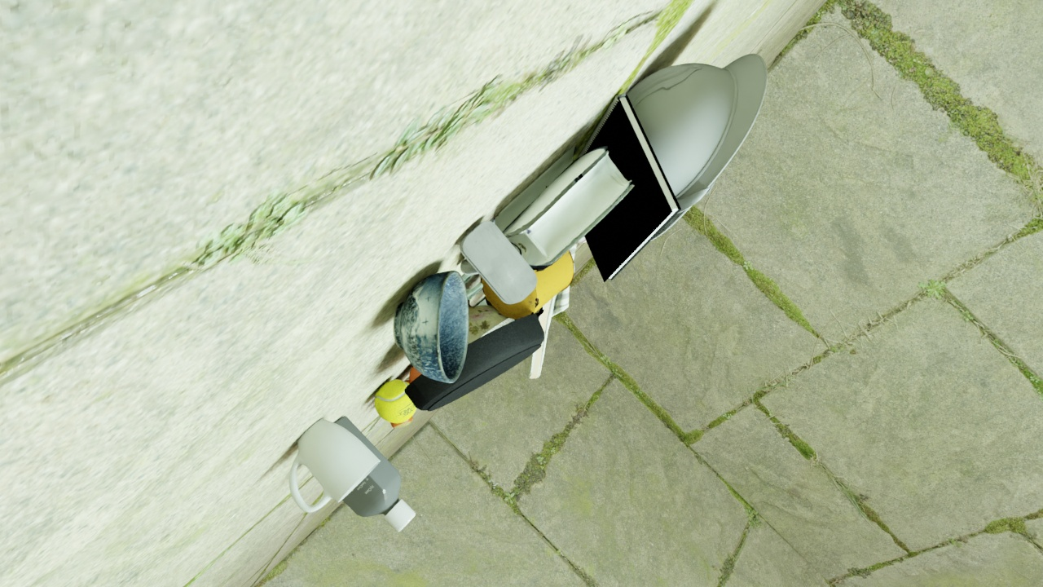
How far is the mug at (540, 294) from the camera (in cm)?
103.8
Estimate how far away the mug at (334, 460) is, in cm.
93.5
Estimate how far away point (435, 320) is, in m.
0.737
